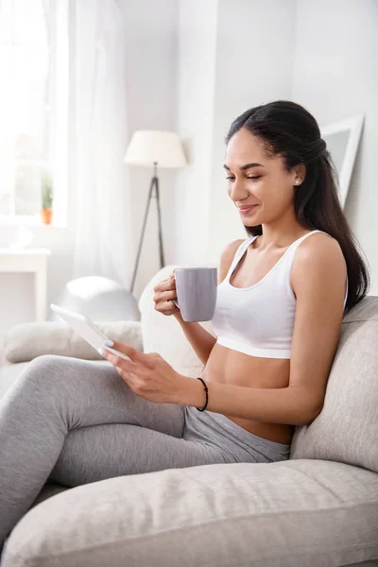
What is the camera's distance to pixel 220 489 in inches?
36.8

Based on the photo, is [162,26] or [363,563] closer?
[363,563]

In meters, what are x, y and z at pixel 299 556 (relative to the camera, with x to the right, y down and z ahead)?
(0.16, 0.40, 0.88)

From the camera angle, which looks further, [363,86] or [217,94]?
[217,94]

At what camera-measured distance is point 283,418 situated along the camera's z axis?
3.80 ft

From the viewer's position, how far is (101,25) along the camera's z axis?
4043 mm

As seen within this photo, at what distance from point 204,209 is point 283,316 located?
254cm

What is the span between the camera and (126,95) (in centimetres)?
427

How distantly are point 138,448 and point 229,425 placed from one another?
0.74 feet

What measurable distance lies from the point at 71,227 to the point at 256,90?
5.32 ft

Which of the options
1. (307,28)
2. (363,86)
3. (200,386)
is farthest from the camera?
(307,28)

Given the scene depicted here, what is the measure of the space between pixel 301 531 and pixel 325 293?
0.45m

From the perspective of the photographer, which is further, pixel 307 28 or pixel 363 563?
pixel 307 28

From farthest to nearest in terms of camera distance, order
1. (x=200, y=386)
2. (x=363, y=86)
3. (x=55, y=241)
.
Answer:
(x=55, y=241), (x=363, y=86), (x=200, y=386)

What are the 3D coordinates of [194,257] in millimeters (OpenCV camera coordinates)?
(35, -173, 3996)

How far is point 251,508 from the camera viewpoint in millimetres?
899

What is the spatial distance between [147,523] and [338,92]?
2.61m

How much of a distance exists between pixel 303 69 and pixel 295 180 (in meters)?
2.37

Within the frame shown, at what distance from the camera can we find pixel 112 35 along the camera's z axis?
13.3 feet

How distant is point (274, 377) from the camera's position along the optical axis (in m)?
1.25

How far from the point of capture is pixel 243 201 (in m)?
1.34

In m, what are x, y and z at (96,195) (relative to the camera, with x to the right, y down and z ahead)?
(-0.64, -0.62, 4.20)

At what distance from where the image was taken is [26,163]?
14.4 ft
